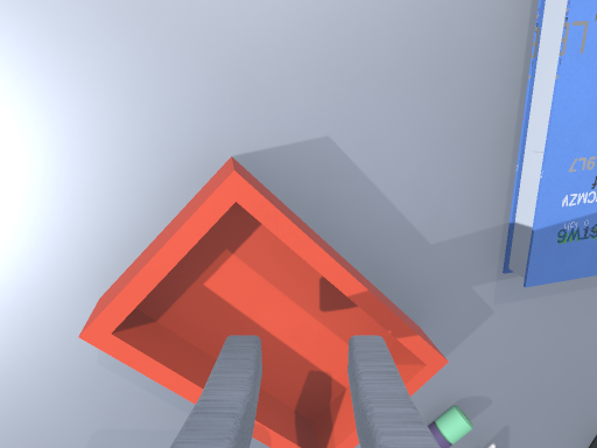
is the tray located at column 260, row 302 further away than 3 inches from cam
Yes
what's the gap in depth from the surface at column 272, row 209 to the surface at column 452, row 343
2.2 inches
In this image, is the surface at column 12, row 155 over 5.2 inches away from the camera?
No
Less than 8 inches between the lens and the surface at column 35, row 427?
Yes
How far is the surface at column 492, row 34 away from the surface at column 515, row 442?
7.1 inches
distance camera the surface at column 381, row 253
5.4 inches
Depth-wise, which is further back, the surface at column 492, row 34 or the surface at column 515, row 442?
The surface at column 515, row 442
